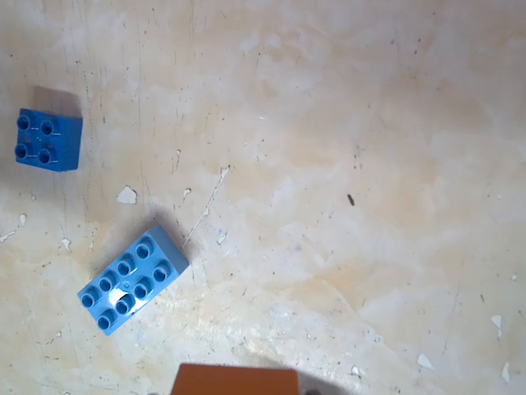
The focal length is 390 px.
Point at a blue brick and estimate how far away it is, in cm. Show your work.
Pixel: (151, 263)
Edges: (115, 260), (150, 300)
Apparent size = sqrt((150 - 115)**2 + (300 - 260)**2) = 53 px
Physical size ~ 3.0 cm
Depth = focal length * physical size / apparent size = 390 * 3.0 / 53 = 22.1 cm
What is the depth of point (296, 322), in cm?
23.3
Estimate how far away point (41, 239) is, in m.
0.265
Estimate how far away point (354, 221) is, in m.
0.220
